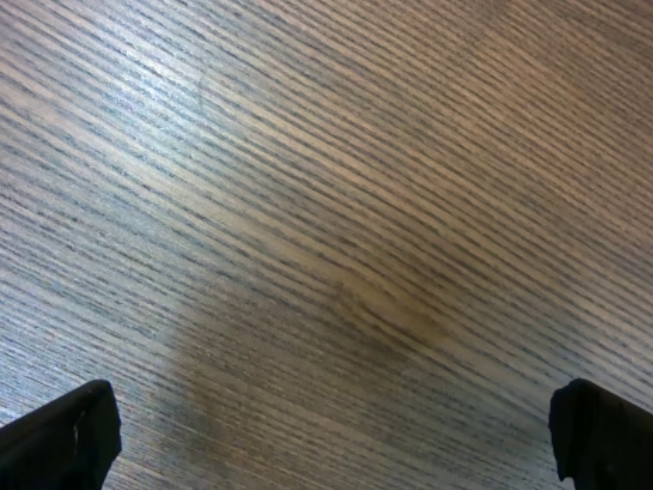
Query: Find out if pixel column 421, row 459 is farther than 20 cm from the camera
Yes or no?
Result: No
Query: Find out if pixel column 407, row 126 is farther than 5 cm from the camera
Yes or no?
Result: Yes
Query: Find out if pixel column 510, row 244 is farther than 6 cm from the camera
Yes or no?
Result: Yes
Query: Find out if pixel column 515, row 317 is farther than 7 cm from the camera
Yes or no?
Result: Yes
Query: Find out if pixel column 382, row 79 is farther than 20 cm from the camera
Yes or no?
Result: No
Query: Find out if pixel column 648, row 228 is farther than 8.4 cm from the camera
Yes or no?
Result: Yes
